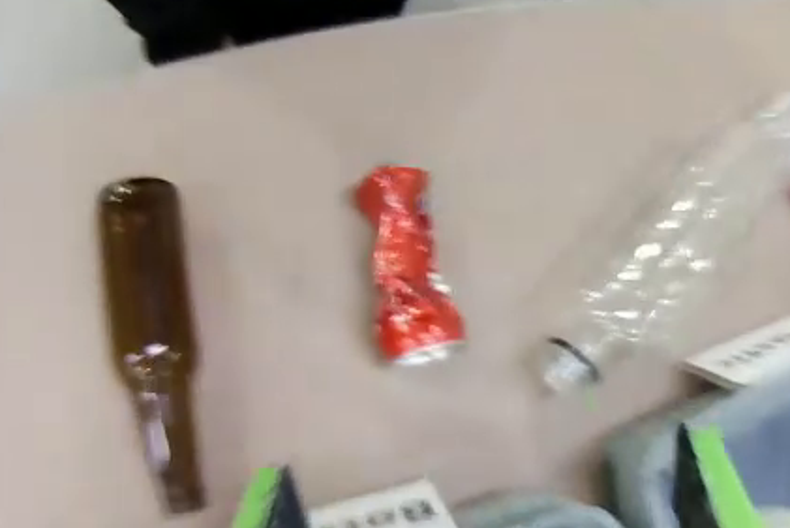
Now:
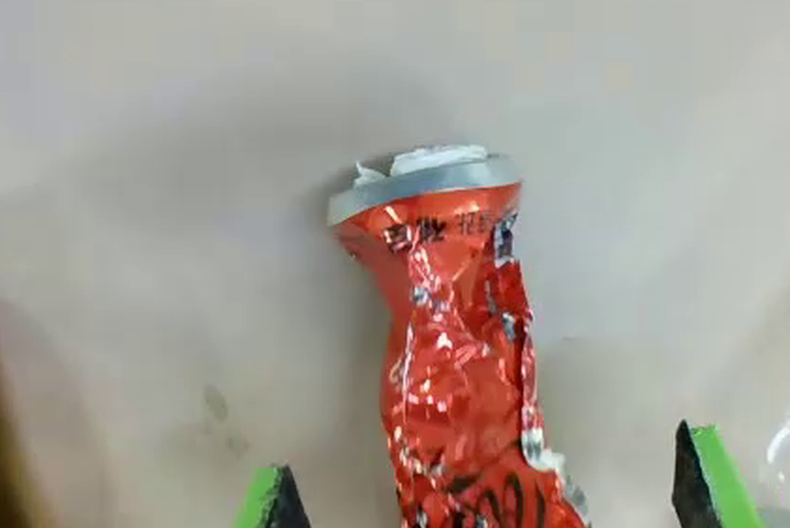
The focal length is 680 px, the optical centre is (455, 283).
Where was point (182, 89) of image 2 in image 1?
[287, 142]
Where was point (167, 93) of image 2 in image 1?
[280, 143]
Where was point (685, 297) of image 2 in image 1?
[510, 241]
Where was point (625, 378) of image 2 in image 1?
[482, 275]
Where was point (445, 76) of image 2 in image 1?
[398, 144]
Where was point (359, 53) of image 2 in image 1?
[362, 134]
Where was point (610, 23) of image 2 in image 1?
[471, 124]
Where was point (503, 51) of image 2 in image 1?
[423, 135]
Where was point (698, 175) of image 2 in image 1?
[514, 188]
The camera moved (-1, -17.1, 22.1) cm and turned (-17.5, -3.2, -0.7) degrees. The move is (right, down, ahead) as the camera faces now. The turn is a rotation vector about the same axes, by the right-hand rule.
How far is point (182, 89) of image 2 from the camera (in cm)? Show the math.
Match in image 1: (287, 142)
Lens distortion: too large to triangulate
Estimated depth ≈ 18.0 cm
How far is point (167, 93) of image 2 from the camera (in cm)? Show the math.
Match in image 1: (280, 143)
Lens distortion: too large to triangulate
Estimated depth ≈ 17.9 cm
